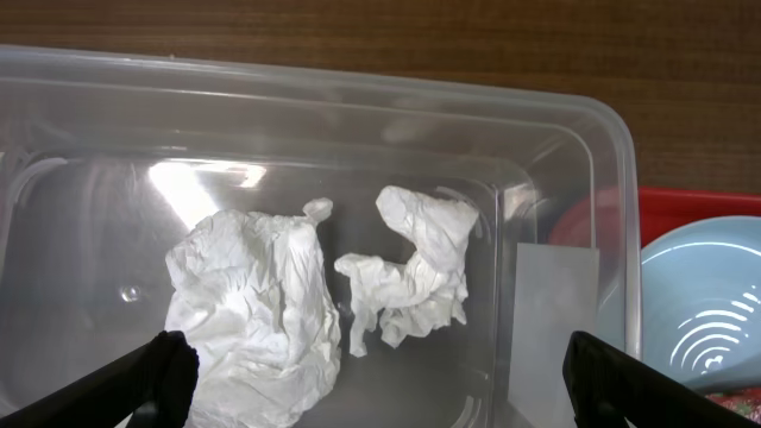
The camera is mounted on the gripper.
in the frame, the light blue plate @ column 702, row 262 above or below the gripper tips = above
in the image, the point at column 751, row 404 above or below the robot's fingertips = below
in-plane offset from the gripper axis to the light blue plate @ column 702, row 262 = right: 191 mm, then down: 53 mm
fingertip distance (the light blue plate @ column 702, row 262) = 232 mm
